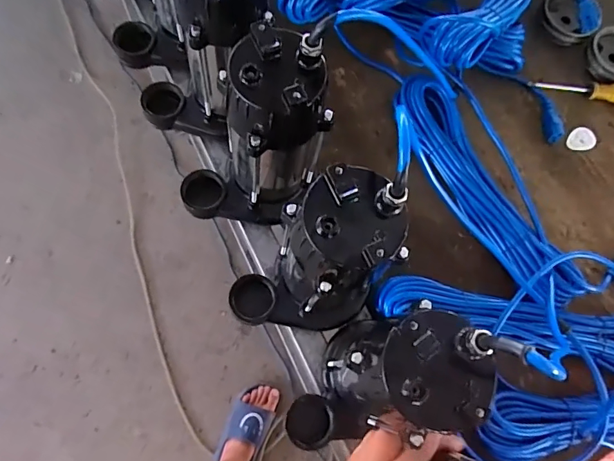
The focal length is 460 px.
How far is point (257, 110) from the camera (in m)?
0.43
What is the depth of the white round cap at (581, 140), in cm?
66.7
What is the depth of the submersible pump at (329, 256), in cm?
45.0
